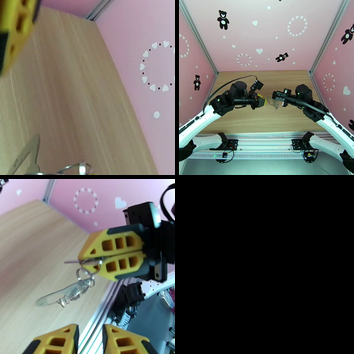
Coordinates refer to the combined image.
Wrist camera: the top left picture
Can you tell if the surface at column 118, row 18 is more than 200 cm away from the camera?
Answer:
No
In this picture, how far from the camera is the surface at column 121, row 90?
Answer:
76.8 cm
What is the depth value of the surface at column 173, row 81?
Answer:
66.2 cm
